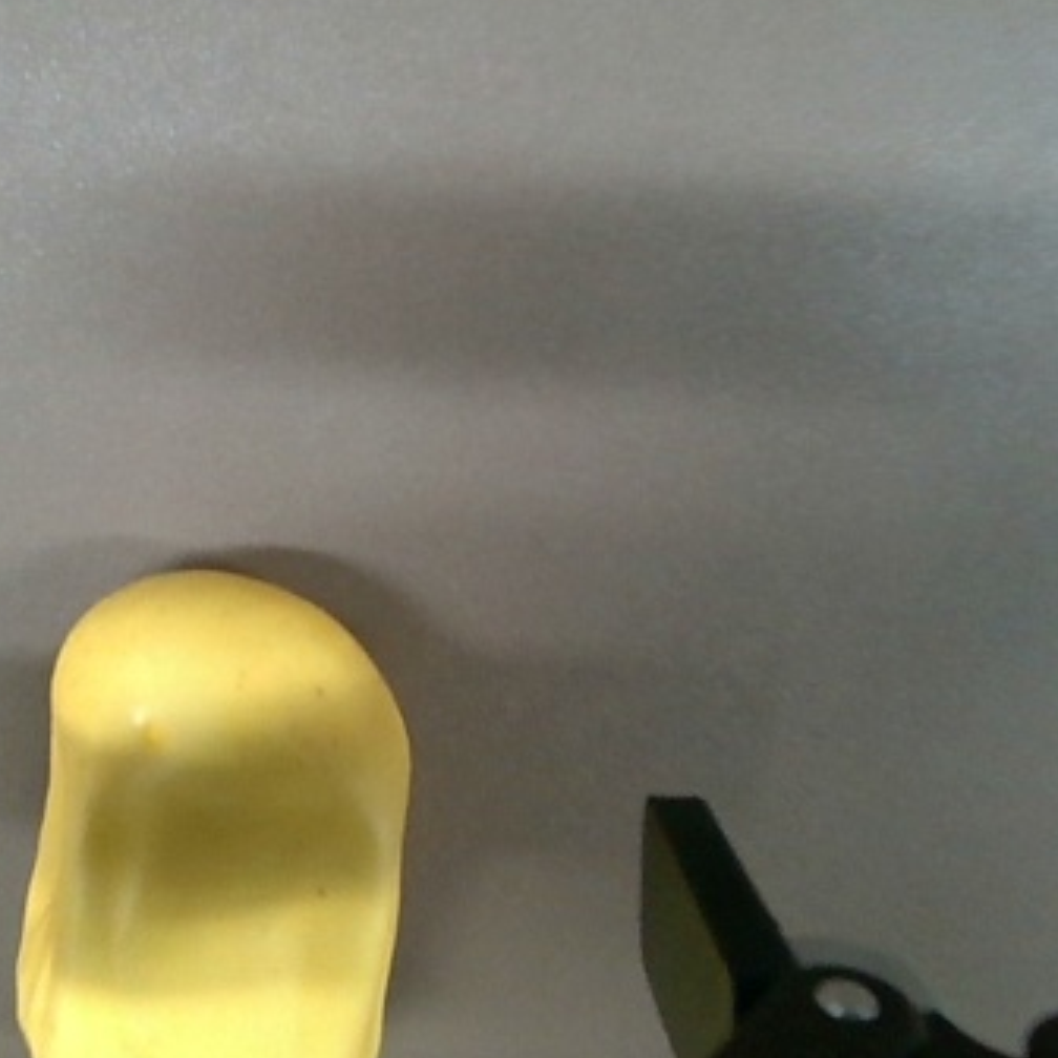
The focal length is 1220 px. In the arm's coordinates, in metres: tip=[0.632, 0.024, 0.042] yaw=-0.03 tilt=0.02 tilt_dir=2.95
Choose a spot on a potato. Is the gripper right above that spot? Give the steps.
Potato: at (215, 861)
Going straight down, the gripper lands at: (285, 877)
Error right in the image ≈ -0.008 m
Error up in the image ≈ 0.007 m
Image right, in the arm's axes = (cos(yaw), sin(yaw)) = (cos(-0.03), sin(-0.03)) = (1.000, -0.030)
Image up, in the arm's axes = (-sin(yaw), cos(yaw)) = (0.030, 1.000)
Move = error right × image right + error up × image up = -0.008 × (1.000, -0.030) + 0.007 × (0.030, 1.000) = (-0.008, 0.007) m
Goal = tip + move = (0.632, 0.024) + (-0.008, 0.007) = (0.624, 0.031) m
Distance to move = √((-0.008)² + 0.007²) = 0.011 m
Lined up (within 0.02 m)? 0.011 < 0.02, so yes
